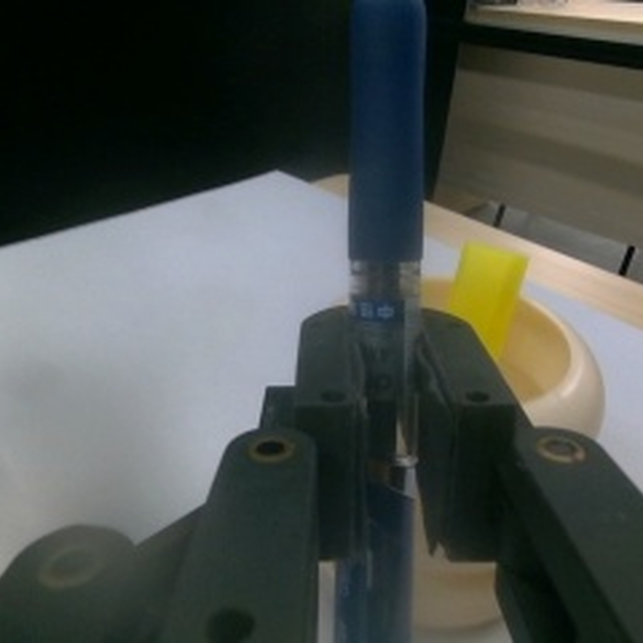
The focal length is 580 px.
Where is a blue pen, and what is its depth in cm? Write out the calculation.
Location: (365, 612)
Endpoints: (354, 320), (419, 322)
Apparent size = √((419 − 354)² + (322 − 320)²) = 65 px
Physical size ≈ 1.0 cm
Depth = focal length × physical size ÷ apparent size = 580 × 1.0 ÷ 65 = 8.9 cm
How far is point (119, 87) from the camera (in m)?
0.713
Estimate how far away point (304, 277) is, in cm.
42.7
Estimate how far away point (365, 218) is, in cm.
8.9
